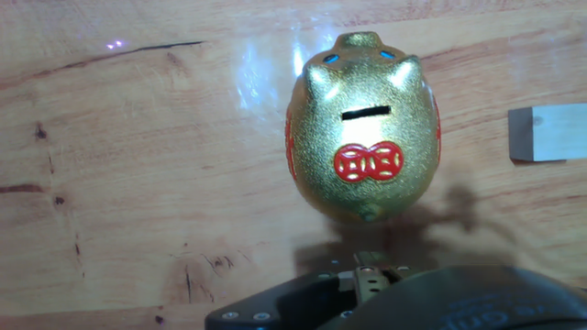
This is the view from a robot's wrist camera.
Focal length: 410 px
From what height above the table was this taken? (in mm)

427 mm

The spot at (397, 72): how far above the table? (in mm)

110 mm

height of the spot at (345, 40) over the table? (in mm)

72 mm

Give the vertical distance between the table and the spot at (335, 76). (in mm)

110 mm

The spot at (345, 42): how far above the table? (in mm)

73 mm

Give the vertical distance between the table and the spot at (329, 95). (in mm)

113 mm

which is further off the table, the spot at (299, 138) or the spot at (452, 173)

the spot at (299, 138)

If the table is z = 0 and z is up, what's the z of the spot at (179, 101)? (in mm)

0 mm

